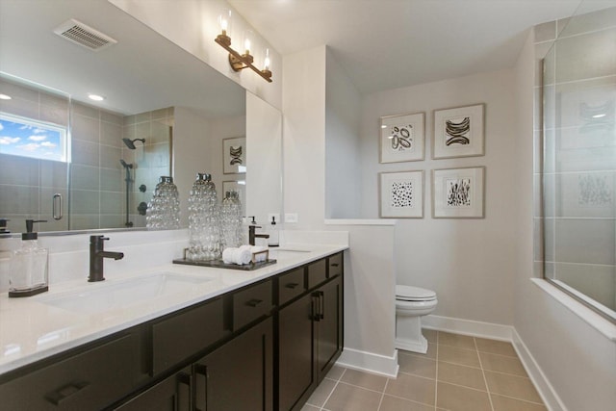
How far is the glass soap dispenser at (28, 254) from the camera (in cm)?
94.4
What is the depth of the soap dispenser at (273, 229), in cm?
227.9
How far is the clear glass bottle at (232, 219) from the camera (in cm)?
179.9
